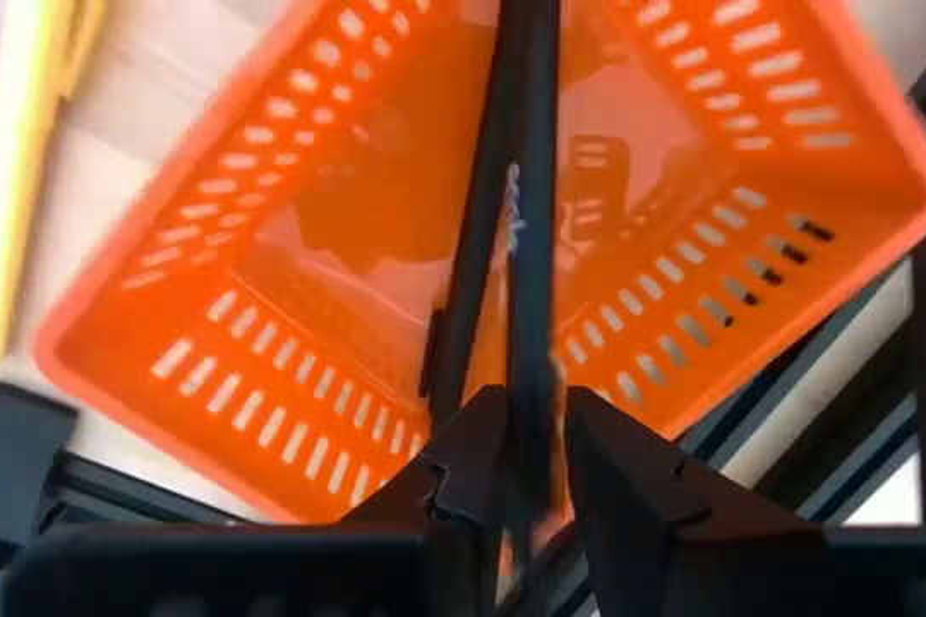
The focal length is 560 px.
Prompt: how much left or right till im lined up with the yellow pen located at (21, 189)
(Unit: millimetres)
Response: 131 mm to the left

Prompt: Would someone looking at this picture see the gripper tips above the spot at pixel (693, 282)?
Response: no

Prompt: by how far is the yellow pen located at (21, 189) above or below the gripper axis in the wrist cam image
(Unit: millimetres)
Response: 35 mm up

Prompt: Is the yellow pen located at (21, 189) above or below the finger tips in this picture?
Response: above

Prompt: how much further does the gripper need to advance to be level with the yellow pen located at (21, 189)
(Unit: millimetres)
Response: 48 mm

